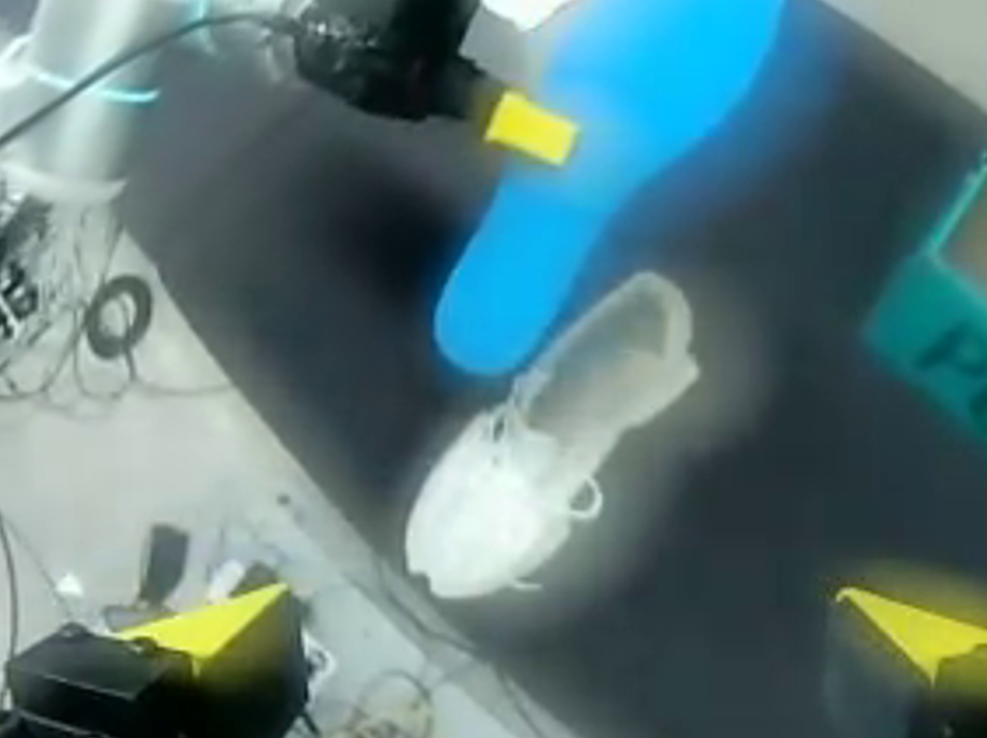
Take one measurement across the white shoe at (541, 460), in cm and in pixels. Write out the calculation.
Actual size ~ 27.3 cm
Endpoints: (428, 580), (688, 307)
Size in pixels = sqrt((688 - 428)**2 + (580 - 307)**2) = 377 px
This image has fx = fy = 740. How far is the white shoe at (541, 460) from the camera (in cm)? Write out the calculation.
Distance = focal length * actual size / size in pixels = 740 * 27.3 / 377 = 53.6 cm
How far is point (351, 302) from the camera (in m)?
0.637
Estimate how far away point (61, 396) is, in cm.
143.1
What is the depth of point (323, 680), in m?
1.118
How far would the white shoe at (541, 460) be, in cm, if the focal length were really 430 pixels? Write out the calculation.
Distance = focal length * actual size / size in pixels = 430 * 27.3 / 377 = 31.1 cm
